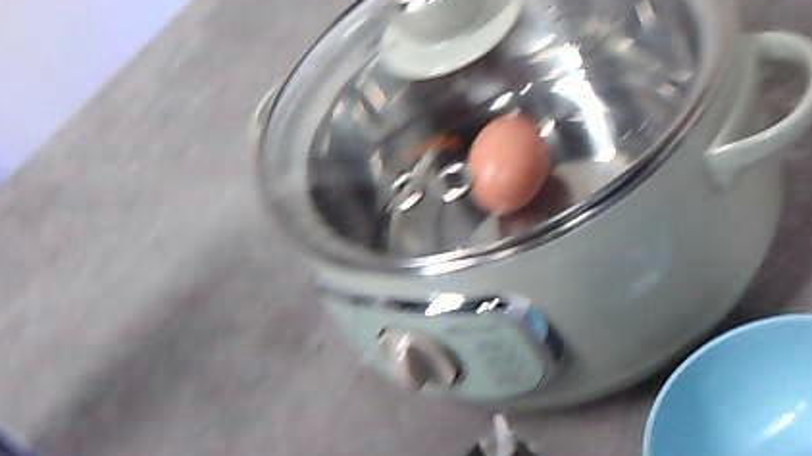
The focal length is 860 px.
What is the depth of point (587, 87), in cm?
48.8
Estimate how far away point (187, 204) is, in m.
0.69
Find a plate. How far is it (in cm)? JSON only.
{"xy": [809, 453], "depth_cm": 37.6}
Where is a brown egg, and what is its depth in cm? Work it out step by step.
Location: (507, 160)
Endpoints: (484, 126), (528, 203)
Size in the image = sqrt((528 - 484)^2 + (203 - 126)^2) = 89 px
Actual size: about 4.7 cm
Distance = focal length * actual size / size in the image = 860 * 4.7 / 89 = 45.4 cm
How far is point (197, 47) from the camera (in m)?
0.84
